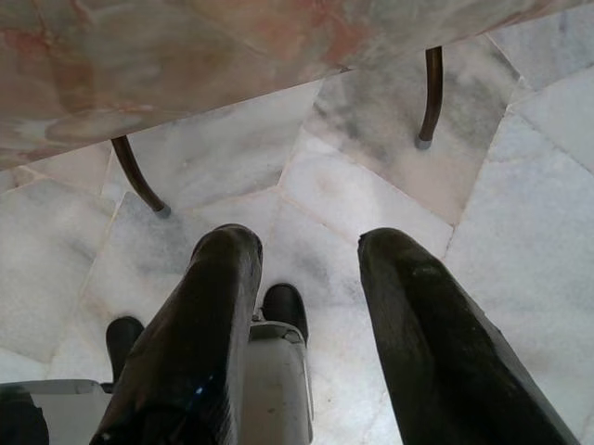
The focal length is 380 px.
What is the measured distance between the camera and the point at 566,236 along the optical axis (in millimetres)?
636

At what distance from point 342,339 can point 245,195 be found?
0.995ft

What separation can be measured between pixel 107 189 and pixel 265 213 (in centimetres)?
29.1

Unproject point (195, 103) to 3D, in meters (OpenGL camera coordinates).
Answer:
(-0.098, 0.115, -0.383)

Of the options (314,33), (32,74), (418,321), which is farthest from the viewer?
(314,33)

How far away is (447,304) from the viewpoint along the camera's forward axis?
0.06 meters

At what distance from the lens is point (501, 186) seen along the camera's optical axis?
0.64 m

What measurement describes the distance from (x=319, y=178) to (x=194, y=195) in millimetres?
225

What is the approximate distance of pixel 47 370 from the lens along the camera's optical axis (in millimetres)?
664

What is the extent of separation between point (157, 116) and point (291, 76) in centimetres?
14.6

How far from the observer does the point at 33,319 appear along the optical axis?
67.1cm

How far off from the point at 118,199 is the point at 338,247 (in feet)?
1.32

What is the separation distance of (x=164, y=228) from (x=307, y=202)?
25.8cm

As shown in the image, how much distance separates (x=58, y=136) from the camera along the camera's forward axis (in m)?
0.37

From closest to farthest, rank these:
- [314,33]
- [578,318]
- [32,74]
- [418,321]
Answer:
[418,321], [32,74], [314,33], [578,318]

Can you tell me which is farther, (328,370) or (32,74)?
(328,370)

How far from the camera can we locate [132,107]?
354 millimetres

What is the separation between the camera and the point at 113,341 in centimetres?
63.1

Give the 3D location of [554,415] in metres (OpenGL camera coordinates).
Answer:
(0.038, -0.029, -0.052)

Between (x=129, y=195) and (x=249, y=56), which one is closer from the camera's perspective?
(x=249, y=56)

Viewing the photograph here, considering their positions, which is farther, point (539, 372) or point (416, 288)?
point (539, 372)

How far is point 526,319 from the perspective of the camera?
63.4cm

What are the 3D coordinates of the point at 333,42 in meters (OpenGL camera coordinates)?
(0.039, 0.158, -0.339)
